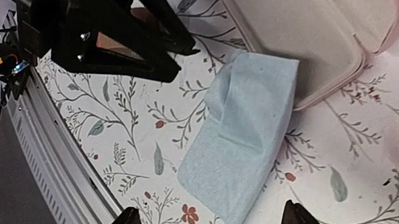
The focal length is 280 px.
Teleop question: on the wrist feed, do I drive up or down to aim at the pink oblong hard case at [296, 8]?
up
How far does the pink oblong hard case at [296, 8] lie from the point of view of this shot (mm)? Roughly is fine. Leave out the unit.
198
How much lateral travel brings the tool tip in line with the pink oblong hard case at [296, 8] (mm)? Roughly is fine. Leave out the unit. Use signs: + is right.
66
